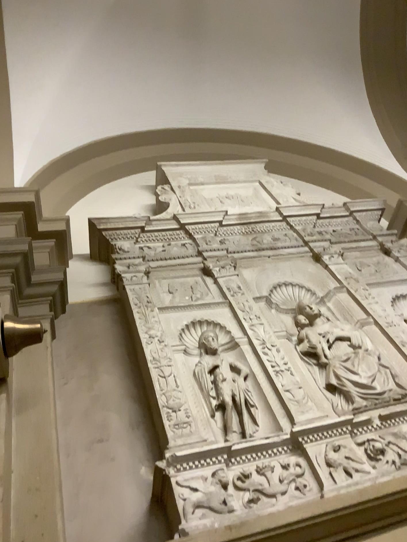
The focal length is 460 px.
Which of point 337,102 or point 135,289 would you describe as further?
point 337,102

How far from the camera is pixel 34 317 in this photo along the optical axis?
2.40 metres

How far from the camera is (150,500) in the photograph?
1.88m

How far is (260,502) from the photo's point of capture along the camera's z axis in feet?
5.56

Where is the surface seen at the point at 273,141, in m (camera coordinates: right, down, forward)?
(0.71, -1.31, 4.64)

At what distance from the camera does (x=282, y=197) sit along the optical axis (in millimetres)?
3686

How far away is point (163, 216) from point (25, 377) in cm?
165

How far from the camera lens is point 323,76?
14.5 feet

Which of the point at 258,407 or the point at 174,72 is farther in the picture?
the point at 174,72

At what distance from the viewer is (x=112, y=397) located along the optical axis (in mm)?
2258

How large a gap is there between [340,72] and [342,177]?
995mm

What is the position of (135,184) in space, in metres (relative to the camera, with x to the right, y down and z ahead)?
(-0.61, -0.78, 4.13)

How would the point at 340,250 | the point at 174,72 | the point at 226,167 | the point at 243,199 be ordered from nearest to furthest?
the point at 340,250 < the point at 243,199 < the point at 226,167 < the point at 174,72

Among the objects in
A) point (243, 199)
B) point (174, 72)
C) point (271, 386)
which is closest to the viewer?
point (271, 386)

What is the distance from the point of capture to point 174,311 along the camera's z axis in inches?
102

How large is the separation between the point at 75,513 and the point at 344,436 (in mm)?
1141

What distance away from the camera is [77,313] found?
273cm

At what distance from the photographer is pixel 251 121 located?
462cm

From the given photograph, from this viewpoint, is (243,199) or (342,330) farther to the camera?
(243,199)

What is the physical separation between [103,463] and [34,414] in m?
0.36

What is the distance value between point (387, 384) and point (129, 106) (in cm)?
326

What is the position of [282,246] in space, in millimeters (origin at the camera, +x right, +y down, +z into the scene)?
(555, -172, 3244)

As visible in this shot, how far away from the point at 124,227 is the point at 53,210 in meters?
0.71
